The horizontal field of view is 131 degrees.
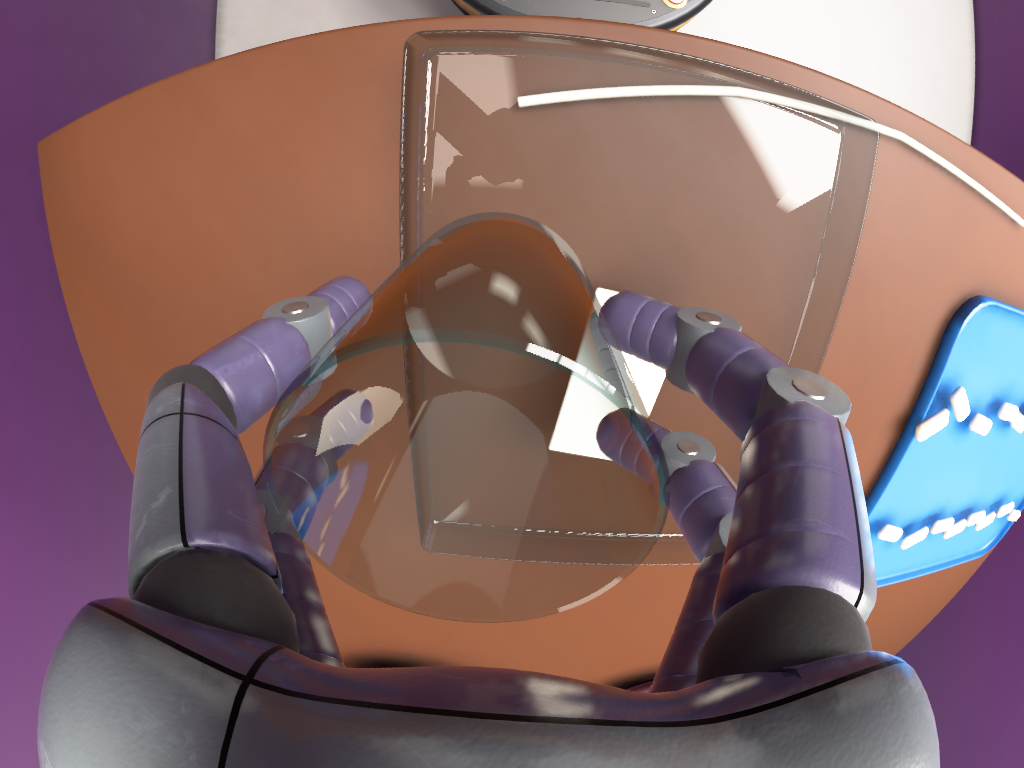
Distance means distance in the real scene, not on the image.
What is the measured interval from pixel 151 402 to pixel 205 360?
18mm

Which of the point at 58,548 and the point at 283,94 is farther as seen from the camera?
the point at 58,548

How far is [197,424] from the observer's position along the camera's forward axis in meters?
0.064

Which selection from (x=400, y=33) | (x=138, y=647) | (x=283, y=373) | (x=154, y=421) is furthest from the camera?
(x=400, y=33)

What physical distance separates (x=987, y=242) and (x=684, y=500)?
0.523m

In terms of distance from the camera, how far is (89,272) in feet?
1.117

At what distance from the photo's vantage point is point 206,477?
0.054 metres

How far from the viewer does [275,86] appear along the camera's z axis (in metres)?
0.263

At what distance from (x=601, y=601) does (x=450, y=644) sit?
269 mm

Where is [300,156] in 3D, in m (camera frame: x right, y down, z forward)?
(-0.166, -0.178, 0.294)

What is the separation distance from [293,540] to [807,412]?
121 millimetres

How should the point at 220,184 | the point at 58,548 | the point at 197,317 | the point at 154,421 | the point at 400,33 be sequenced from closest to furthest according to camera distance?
the point at 154,421 < the point at 400,33 < the point at 220,184 < the point at 197,317 < the point at 58,548

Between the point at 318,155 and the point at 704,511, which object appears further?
the point at 318,155

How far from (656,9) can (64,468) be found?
1.360 meters

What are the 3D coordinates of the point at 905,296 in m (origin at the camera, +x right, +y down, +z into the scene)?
(0.388, -0.086, 0.317)

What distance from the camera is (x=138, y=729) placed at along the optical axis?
0.019m

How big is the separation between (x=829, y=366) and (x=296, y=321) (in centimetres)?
44.5

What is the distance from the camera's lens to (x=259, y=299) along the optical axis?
1.169 ft

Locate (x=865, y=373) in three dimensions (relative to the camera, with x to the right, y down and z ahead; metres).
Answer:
(0.363, -0.011, 0.362)

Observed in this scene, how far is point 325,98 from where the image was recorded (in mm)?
271

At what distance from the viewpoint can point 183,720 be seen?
0.021 m

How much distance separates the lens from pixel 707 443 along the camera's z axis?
0.457 feet
